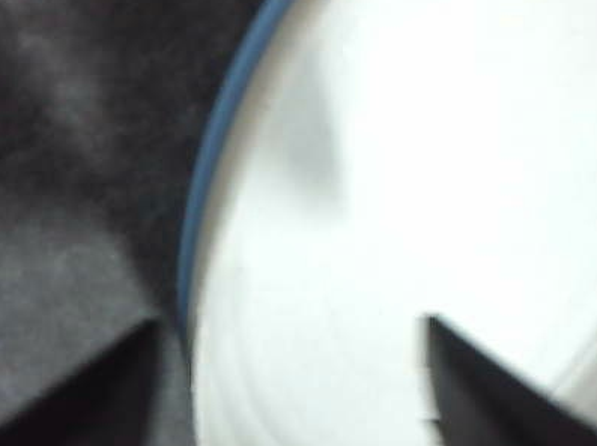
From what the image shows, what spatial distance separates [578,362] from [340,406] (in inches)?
3.51

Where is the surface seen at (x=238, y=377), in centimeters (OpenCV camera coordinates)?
(-1.3, 3.4, 15.5)

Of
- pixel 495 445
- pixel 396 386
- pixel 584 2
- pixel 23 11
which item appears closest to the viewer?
pixel 495 445

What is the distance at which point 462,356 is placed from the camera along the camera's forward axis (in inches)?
4.13

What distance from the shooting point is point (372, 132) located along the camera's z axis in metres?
0.147

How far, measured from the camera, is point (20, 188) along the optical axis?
0.431 ft

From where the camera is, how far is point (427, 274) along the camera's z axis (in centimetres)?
17.6

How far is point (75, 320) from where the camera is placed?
0.150 metres

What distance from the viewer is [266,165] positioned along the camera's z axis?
5.38 inches

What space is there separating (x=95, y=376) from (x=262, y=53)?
2.13 inches

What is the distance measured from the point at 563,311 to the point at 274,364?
101 millimetres

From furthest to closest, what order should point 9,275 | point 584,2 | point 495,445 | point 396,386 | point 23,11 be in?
point 396,386 > point 584,2 > point 9,275 > point 23,11 > point 495,445

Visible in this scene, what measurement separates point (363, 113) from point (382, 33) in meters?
0.017

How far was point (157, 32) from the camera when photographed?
0.130 meters

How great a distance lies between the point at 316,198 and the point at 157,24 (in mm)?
49

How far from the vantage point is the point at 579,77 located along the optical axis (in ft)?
0.566

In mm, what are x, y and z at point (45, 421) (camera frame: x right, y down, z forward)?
(-32, 25, 88)

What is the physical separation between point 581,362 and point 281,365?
111 mm

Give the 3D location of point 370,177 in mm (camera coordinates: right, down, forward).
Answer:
(16, -10, 153)

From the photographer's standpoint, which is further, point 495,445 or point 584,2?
point 584,2

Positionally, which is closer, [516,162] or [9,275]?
[9,275]

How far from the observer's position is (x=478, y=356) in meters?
0.105

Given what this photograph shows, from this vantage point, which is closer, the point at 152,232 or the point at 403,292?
the point at 152,232
